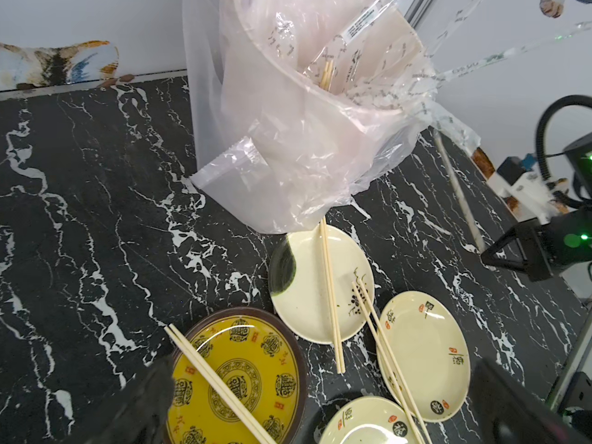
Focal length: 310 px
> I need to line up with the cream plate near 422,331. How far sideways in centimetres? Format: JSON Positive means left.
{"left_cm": -13.9}
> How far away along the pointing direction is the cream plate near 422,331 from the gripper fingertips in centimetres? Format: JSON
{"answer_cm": 25.3}
